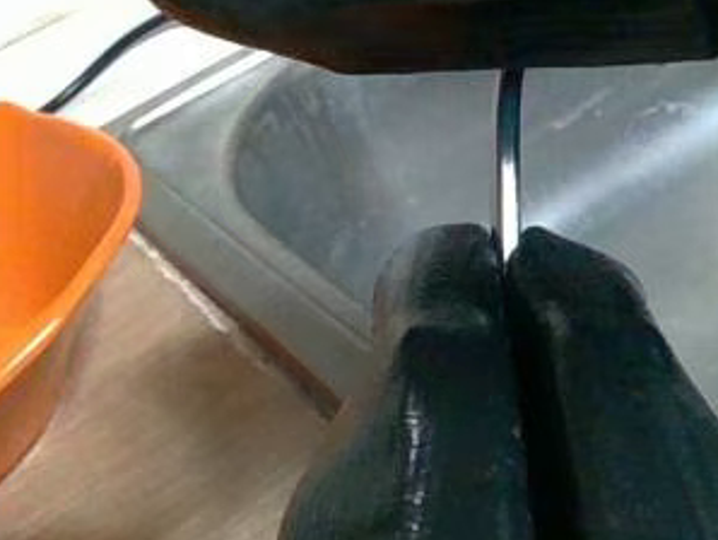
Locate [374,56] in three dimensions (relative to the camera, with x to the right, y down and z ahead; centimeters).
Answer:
(0.2, -2.2, 9.8)

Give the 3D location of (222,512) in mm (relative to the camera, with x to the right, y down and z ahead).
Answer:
(-33, 59, 245)

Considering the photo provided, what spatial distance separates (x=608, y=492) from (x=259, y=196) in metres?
0.363

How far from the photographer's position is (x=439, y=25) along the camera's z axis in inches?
3.60

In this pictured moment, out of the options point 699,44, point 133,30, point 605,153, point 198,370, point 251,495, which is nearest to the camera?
point 699,44

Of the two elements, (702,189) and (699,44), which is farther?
(702,189)

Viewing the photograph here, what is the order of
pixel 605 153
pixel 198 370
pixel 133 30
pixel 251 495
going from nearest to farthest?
pixel 251 495 → pixel 198 370 → pixel 133 30 → pixel 605 153

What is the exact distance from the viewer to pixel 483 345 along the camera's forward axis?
0.077 m

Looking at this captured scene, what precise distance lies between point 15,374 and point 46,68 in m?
0.302

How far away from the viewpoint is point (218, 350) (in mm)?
301

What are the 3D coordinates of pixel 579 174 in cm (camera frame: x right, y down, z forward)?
(13.4, -5.7, 58.4)

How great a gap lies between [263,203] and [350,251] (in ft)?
0.292

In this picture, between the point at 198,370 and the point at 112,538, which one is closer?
the point at 112,538

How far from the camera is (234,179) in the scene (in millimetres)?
404

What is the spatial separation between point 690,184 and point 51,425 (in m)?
0.424

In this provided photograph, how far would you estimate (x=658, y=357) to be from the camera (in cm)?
7.5

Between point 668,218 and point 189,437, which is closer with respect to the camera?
point 189,437

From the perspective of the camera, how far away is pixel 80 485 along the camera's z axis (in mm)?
271

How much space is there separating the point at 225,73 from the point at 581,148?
228 millimetres

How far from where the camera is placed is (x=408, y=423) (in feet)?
0.216

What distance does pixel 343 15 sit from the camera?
0.094 metres

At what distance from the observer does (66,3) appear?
0.512 meters

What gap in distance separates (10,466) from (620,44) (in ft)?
0.797
